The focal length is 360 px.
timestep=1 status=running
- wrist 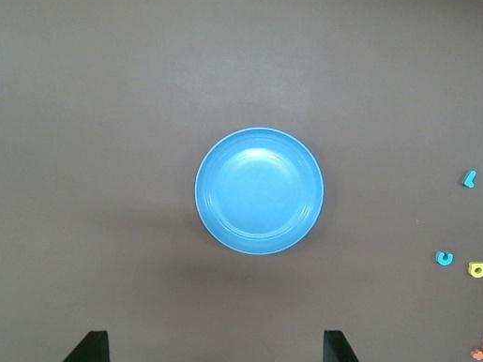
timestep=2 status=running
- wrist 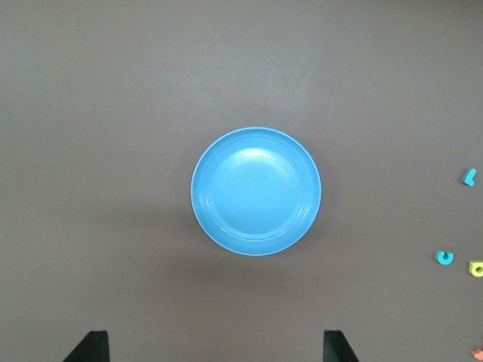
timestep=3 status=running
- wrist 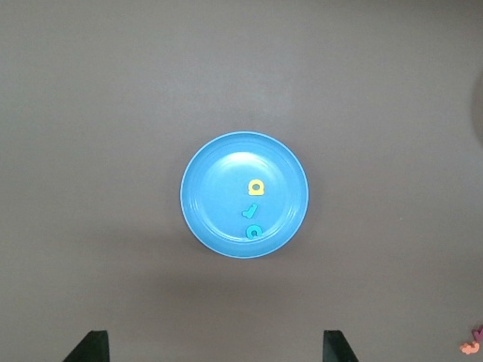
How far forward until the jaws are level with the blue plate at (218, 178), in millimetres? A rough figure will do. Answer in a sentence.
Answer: Along the gripper's pointing direction, the blue plate at (218, 178) lies ahead of the fingertips by 416 mm.
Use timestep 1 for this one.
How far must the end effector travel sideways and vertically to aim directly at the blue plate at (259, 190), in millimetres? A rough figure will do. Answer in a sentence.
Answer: For a straight-on approach to the blue plate at (259, 190), shift the end effector 40 mm right and 42 mm up.
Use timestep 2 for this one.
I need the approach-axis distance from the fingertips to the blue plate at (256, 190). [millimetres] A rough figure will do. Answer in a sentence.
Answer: Only counting the approach direction, the blue plate at (256, 190) is forward of the fingertip plane by 410 mm.
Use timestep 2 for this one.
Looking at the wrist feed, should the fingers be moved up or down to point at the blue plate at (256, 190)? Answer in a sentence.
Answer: To line up on the blue plate at (256, 190), the camera view shows the gripper should go up.
